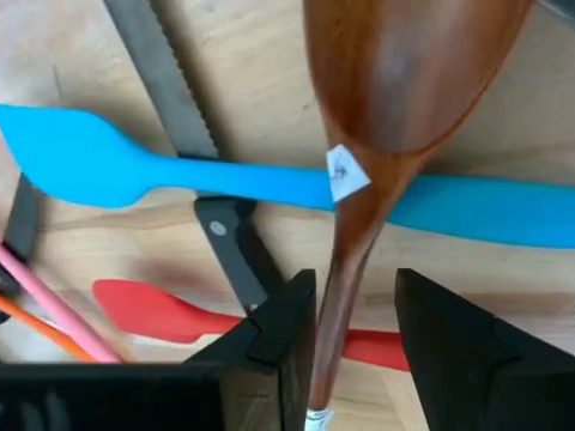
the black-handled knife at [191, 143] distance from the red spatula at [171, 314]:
9 centimeters
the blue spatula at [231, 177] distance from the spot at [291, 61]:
4 centimeters
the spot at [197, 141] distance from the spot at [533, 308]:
12 centimeters
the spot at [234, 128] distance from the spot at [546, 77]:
8 centimeters
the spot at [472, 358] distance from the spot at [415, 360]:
3 centimeters
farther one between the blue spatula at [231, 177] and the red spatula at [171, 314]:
the red spatula
